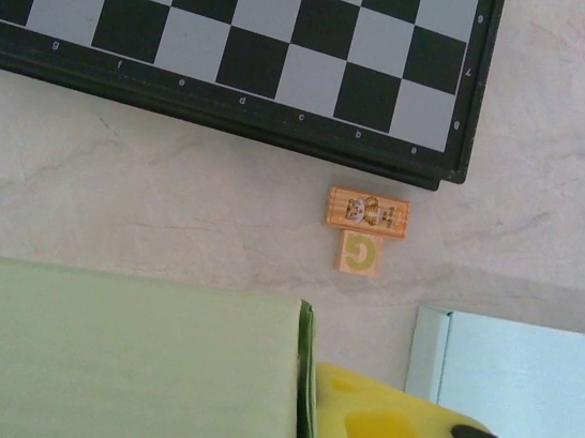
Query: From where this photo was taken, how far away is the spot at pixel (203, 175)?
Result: I'd say 30.6 cm.
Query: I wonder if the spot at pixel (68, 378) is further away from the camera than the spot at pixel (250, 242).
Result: no
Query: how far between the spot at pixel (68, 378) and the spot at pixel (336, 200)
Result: Somewhere around 25.0 cm.
